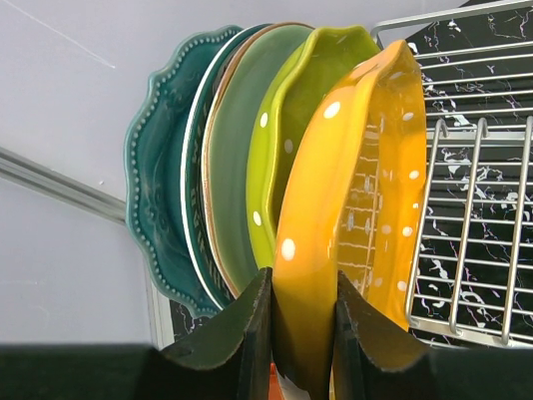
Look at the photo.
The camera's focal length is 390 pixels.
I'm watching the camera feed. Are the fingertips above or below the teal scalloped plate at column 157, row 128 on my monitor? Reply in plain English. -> In the photo, the fingertips are below the teal scalloped plate at column 157, row 128.
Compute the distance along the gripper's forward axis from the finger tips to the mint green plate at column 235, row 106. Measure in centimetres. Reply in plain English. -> The mint green plate at column 235, row 106: 8.4 centimetres.
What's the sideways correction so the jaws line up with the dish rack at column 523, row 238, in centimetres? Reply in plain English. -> Something like 24.4 centimetres to the right.
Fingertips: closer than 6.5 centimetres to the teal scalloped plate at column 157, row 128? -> no
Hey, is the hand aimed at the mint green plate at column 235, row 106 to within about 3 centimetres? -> no
